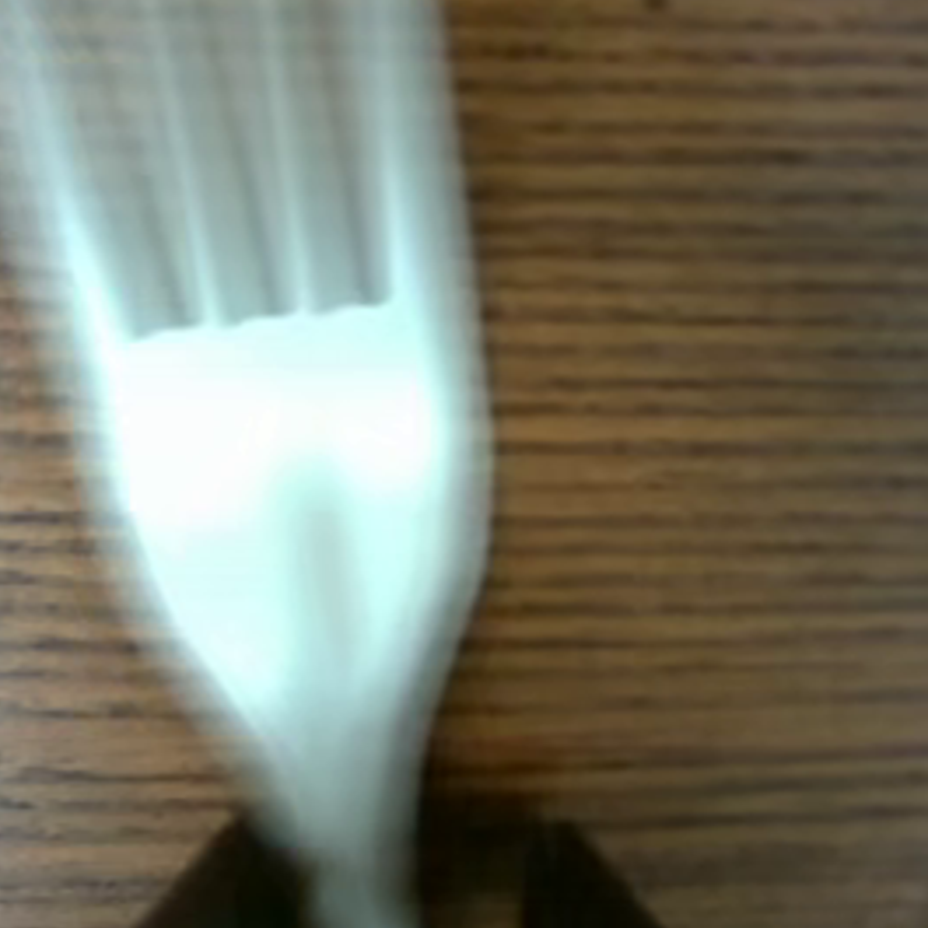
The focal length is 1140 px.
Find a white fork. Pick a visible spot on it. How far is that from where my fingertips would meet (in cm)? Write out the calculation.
Where the fingertips would meet: pixel (401, 874), depth ~ 9.5 cm
White fork: pixel (194, 1), depth ~ 7.4 cm
Forward = object depth - fingertip depth = 7.4 - 9.5 = -2.1 cm
Right of the fingertips ~ -1.3 cm
Down from the fingertips ~ -6.5 cm
Distance = sqrt(forward**2 + right**2 + down**2) = sqrt((-2.1)**2 + (-1.3)**2 + (-6.5)**2) = 7.0 cm
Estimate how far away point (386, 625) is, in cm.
8.8
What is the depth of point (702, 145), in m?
0.079
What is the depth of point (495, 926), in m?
0.101
